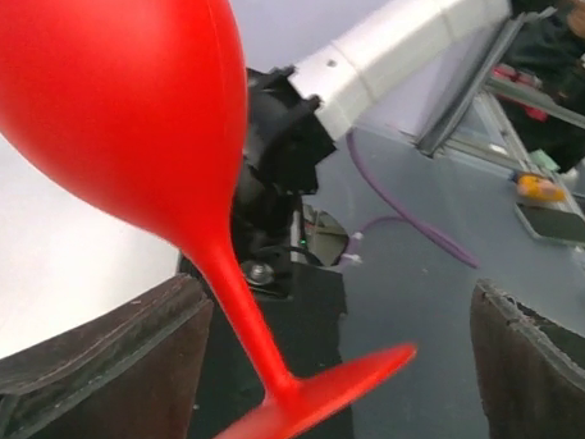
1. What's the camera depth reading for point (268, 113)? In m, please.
Roughly 0.459 m
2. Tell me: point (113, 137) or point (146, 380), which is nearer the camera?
Point (146, 380)
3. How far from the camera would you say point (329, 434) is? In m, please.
Roughly 0.422 m
